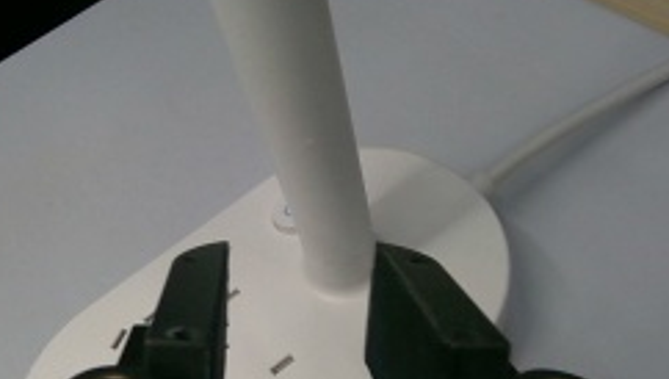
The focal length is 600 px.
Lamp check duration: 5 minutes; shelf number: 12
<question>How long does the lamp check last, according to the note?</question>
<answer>The lamp check lasts 5 minutes.</answer>
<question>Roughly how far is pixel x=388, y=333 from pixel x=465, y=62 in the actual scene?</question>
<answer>219 mm</answer>
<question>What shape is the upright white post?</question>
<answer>A long cylinder</answer>
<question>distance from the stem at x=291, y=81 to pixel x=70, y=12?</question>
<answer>378 mm</answer>
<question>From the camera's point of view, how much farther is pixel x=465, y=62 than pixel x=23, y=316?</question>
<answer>49 mm</answer>
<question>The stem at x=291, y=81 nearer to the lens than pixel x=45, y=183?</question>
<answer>Yes</answer>
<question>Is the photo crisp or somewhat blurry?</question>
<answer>The photo is somewhat soft and blurry.</answer>
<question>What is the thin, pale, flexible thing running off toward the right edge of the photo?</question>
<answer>It is a white cord.</answer>
